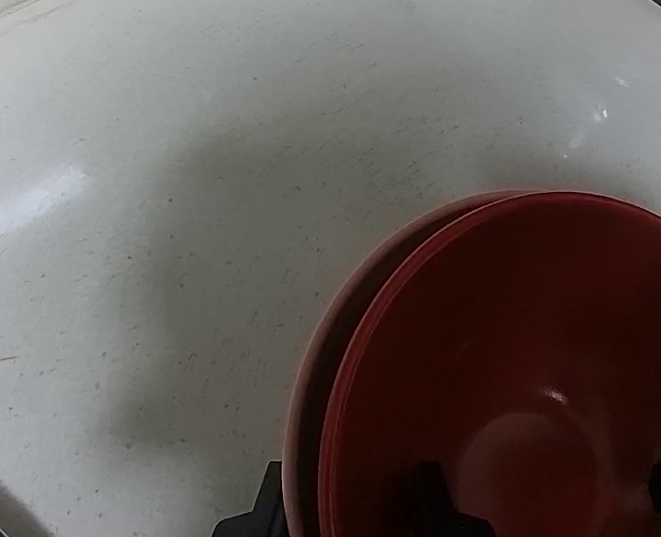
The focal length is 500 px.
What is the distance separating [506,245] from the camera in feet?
0.351

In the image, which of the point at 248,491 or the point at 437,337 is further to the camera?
the point at 248,491

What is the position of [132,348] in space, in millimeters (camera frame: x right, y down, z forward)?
(-67, 25, 157)

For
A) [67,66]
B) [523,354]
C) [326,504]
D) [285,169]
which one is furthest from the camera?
[67,66]

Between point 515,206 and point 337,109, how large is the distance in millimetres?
136

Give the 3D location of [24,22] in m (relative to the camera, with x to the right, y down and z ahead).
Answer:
(-0.189, -0.162, 0.243)

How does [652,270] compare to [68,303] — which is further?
[68,303]

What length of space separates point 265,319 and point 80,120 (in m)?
0.133

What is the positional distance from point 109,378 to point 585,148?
0.785 feet

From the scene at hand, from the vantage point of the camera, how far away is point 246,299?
169mm

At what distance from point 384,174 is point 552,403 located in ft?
0.368

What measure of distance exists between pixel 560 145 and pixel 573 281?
0.137 metres

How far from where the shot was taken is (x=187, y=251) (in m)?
0.176

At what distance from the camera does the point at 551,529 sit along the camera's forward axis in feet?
0.398

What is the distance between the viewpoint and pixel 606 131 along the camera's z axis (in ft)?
0.787

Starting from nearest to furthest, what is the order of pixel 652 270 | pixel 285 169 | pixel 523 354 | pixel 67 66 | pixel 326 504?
pixel 326 504
pixel 652 270
pixel 523 354
pixel 285 169
pixel 67 66

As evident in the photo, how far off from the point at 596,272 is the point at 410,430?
0.062 m

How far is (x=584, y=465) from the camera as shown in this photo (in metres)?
0.128

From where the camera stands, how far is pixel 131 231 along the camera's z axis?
17.8 cm

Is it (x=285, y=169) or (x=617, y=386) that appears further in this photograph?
(x=285, y=169)

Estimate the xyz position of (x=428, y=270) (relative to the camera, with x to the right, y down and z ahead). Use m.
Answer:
(0.019, 0.000, 0.094)

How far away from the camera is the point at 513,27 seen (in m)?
0.276

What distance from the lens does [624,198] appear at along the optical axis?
0.712 ft
